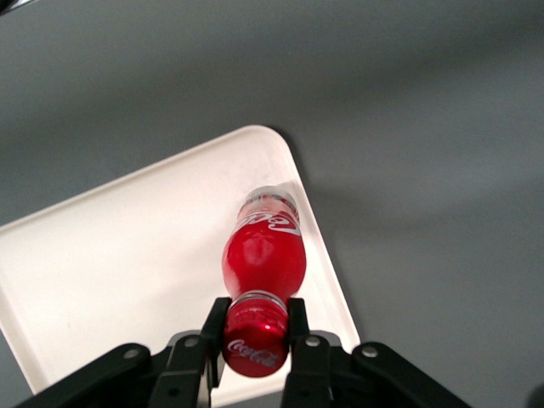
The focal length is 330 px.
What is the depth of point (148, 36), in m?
0.309
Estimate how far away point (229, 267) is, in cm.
17.3
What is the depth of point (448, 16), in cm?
28.4
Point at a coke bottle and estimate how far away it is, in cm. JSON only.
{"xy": [263, 255], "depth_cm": 16.6}
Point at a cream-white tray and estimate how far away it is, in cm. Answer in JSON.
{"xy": [102, 263], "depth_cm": 34.7}
